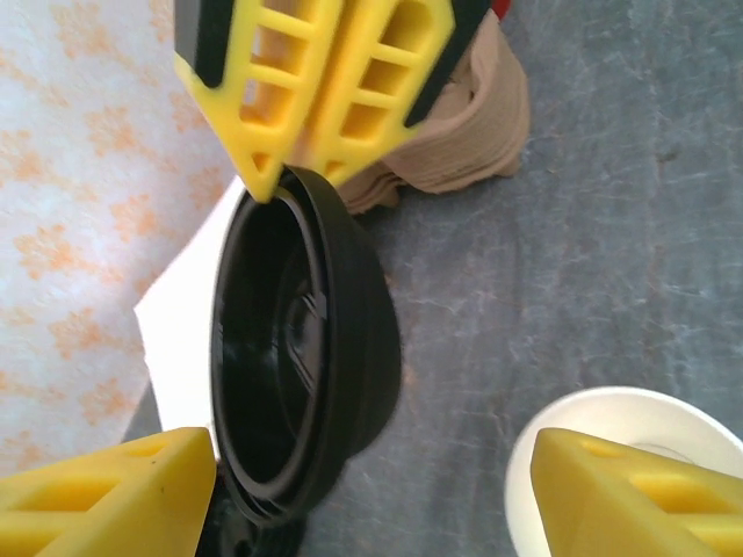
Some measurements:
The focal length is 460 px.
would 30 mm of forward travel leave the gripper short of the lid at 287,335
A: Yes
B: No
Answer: A
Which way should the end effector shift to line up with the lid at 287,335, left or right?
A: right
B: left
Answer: B
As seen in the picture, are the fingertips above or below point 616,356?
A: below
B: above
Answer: A
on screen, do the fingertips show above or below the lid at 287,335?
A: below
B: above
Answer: A
